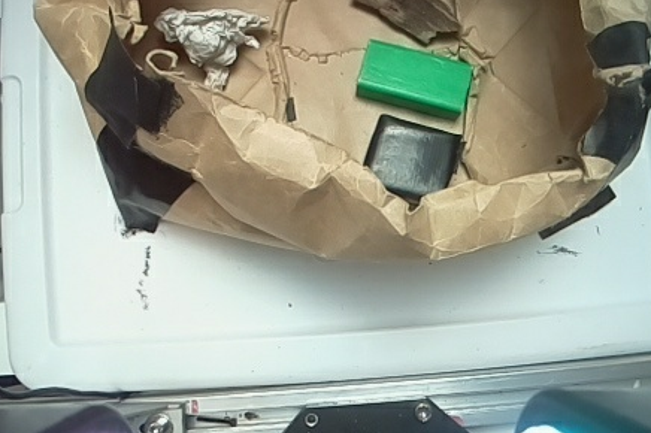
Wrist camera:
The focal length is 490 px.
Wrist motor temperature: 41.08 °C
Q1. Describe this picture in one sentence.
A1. An open brown paper bag patched with black tape sits on a white plastic surface, with a few small objects inside it.

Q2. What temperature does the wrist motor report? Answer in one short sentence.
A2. The wrist motor reports 41.08 °C.

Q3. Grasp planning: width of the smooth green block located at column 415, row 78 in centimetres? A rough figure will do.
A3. 3 cm

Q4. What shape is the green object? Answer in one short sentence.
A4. It is a rectangular block.

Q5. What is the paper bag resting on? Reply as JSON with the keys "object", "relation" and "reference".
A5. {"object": "paper bag", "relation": "on", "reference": "white plastic surface"}

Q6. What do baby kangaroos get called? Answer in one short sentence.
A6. A baby kangaroo is called a joey.

